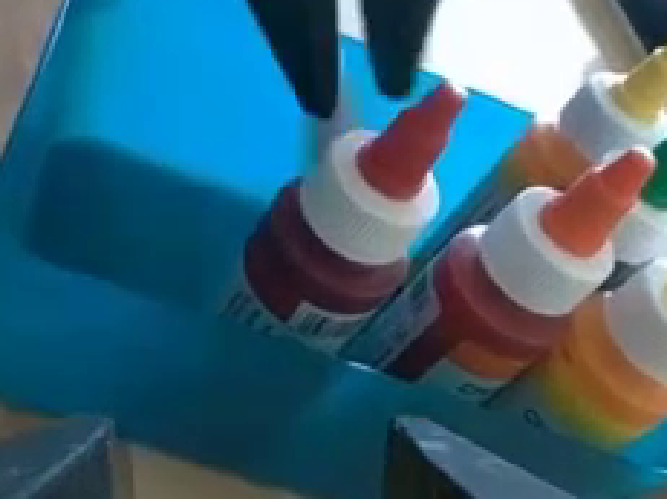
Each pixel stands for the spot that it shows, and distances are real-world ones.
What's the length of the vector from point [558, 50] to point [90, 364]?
0.369m.
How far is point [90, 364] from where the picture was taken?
0.212m.
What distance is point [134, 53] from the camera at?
0.291m.
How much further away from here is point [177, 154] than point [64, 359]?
0.105m.
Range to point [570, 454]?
0.236m.
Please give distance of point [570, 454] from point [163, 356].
0.101m.
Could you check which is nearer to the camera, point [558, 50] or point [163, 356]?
Point [163, 356].
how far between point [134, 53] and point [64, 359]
0.119m.
